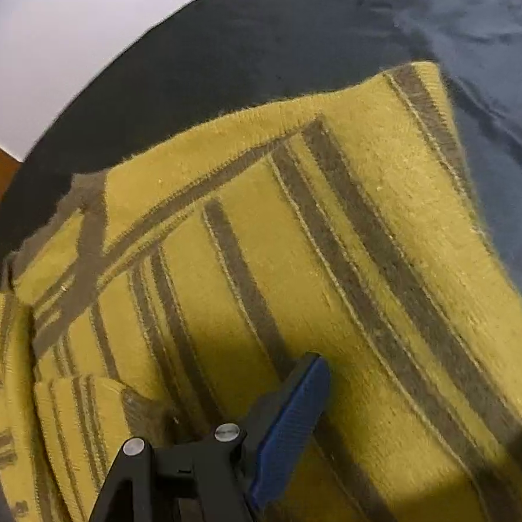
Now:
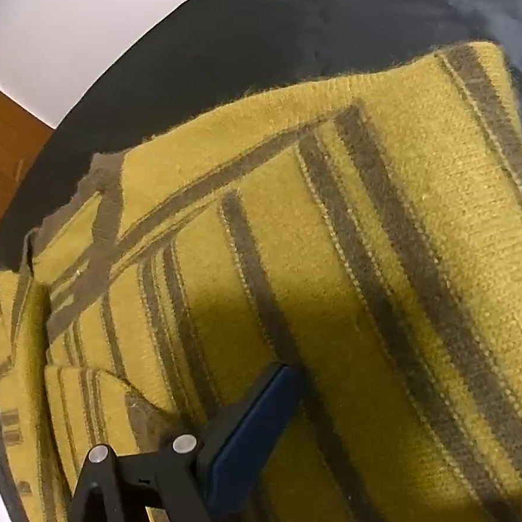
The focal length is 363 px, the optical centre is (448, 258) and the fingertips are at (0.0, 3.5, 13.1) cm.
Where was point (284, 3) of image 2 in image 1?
[245, 28]
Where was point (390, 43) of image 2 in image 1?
[342, 62]
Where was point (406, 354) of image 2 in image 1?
[372, 317]
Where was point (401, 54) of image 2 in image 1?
[353, 75]
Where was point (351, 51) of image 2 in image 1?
[308, 71]
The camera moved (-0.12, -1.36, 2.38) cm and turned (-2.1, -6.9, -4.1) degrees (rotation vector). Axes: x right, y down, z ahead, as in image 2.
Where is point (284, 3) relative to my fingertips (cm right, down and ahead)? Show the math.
Same point in image 1: (245, 28)
Lens distortion: too large to triangulate
Estimated depth ~ 18.1 cm
Right of the camera ~ -11.0 cm
Down from the camera ~ -17.3 cm
From the fingertips = (right, down, depth) - fingertips = (-11.0, -17.3, 18.1) - (0.0, 3.5, 13.1) = (-11.0, -20.8, 5.0) cm
Is that point where the fingertips would close? no
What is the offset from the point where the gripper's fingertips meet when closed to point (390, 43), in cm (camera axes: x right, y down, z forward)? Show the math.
Same point in image 1: (342, 62)
Lens distortion: too large to triangulate
Estimated depth ~ 16.2 cm
Right of the camera ~ -3.0 cm
Down from the camera ~ -11.1 cm
From the fingertips = (right, down, depth) - fingertips = (-3.0, -11.1, 16.2) - (0.0, 3.5, 13.1) = (-3.0, -14.6, 3.1) cm
Is that point where the fingertips would close? no
